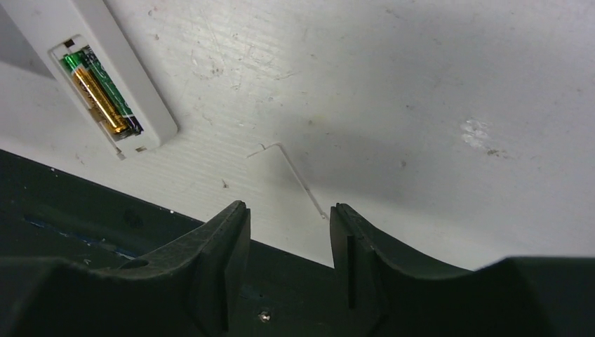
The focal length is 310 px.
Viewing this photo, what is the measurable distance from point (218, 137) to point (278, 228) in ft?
0.239

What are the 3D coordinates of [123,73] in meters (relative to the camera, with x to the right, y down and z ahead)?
(-0.083, -0.046, 0.145)

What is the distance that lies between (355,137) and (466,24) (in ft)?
0.229

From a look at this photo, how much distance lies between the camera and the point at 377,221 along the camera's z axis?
0.620 ft

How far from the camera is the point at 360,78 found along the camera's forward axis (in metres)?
0.147

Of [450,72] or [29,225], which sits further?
[29,225]

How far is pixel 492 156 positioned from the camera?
0.513ft

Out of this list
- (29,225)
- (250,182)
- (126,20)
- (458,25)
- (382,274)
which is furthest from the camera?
(29,225)

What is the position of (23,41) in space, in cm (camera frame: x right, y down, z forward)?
(-14.8, -6.9, 16.4)

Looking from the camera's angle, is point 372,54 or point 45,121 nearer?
point 372,54

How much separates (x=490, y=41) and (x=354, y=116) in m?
0.066

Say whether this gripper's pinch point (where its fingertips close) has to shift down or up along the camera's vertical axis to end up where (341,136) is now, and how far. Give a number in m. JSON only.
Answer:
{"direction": "up", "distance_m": 0.035}

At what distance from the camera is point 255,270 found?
23.0 centimetres

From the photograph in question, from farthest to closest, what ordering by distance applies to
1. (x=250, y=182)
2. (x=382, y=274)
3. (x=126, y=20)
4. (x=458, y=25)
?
(x=250, y=182)
(x=126, y=20)
(x=458, y=25)
(x=382, y=274)

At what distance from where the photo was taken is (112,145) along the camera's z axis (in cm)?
16.4

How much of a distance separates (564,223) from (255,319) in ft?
0.750

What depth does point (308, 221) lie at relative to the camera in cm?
19.7

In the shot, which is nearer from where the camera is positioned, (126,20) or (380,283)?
(380,283)

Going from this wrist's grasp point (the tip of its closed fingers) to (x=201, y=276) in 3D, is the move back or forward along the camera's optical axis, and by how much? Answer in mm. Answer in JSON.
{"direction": "back", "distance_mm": 73}

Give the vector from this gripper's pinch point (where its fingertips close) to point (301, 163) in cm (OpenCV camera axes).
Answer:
(0.6, -2.1, 2.7)

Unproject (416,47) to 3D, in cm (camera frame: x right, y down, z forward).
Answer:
(5.4, -5.4, 13.6)

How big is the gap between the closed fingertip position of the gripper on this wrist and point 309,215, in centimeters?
4.9

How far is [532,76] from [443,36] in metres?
0.045

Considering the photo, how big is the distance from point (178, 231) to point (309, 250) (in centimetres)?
9.6

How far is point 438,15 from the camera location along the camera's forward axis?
0.422ft

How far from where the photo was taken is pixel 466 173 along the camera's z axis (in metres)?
0.163

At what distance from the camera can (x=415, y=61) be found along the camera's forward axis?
0.139 meters
